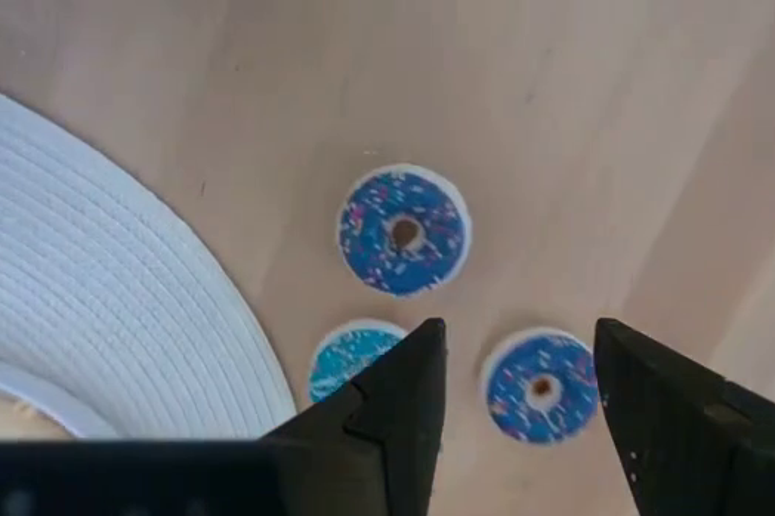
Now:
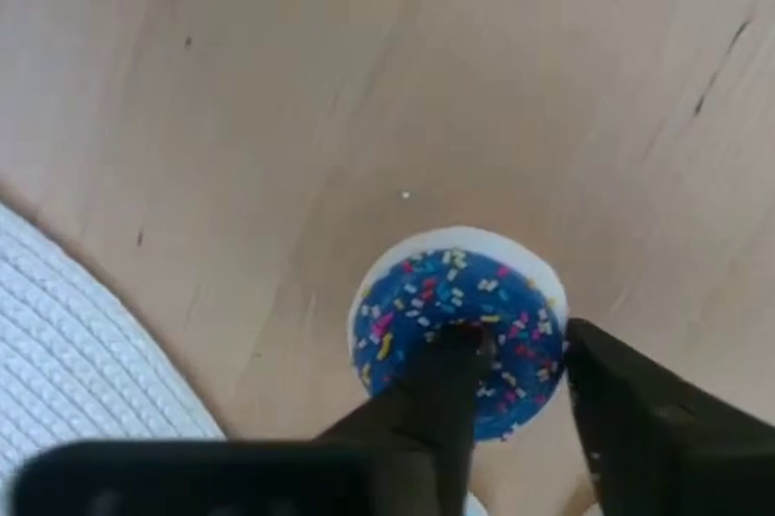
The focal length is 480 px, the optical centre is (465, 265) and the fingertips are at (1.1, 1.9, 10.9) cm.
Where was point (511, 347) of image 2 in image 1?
[433, 228]
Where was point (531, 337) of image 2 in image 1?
[444, 221]
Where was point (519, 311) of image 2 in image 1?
[433, 203]
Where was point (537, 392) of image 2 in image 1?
[449, 254]
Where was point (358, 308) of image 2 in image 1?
[344, 206]
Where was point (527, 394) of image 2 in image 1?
[443, 255]
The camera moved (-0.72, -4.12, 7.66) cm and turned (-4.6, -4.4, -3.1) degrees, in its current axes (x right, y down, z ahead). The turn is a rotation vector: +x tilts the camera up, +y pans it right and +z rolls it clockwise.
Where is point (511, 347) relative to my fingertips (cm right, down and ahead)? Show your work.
Same point in image 1: (433, 228)
Lens distortion: small
Corrected for the turn = (433, 228) rotated by (4.6, 4.4, 3.1) degrees = (473, 188)
Parallax in y = 188 - 347 = -159 px
Pixels from centre = 188 - 265 = -77 px
Depth = (focal length × move down - pixels from centre × move ahead) / parallax = (480 × (-4.12) - (-77) × 7.66) / (-159) = (-1977.6 - (-589.82)) / (-159) = -1387.78 / (-159) = 8.7 cm
Right of the camera = (x - centre x) × depth / focal length = (511 - 465) × 8.7 / 480 = 0.8 cm
Down from the camera = (y - centre y) × depth / focal length = (347 - 265) × 8.7 / 480 = 1.5 cm
From the fingertips = (right, down, depth) - fingertips = (0.8, 1.5, 8.7) - (1.1, 1.9, 10.9) = (-0.3, -0.4, -2.2) cm
Between the fingers? maybe
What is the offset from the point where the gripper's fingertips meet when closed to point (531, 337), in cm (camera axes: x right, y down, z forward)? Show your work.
Same point in image 1: (444, 221)
Lens distortion: small
Corrected for the turn = (444, 221) rotated by (4.6, 4.4, 3.1) degrees = (484, 182)
Parallax in y = 182 - 337 = -155 px
Pixels from centre = 182 - 265 = -83 px
Depth = (focal length × move down - pixels from centre × move ahead) / parallax = (480 × (-4.12) - (-83) × 7.66) / (-155) = (-1977.6 - (-635.78)) / (-155) = -1341.82 / (-155) = 8.7 cm
Right of the camera = (x - centre x) × depth / focal length = (531 - 465) × 8.7 / 480 = 1.2 cm
Down from the camera = (y - centre y) × depth / focal length = (337 - 265) × 8.7 / 480 = 1.3 cm
From the fingertips = (right, down, depth) - fingertips = (1.2, 1.3, 8.7) - (1.1, 1.9, 10.9) = (0.1, -0.6, -2.2) cm
Between the fingers? maybe
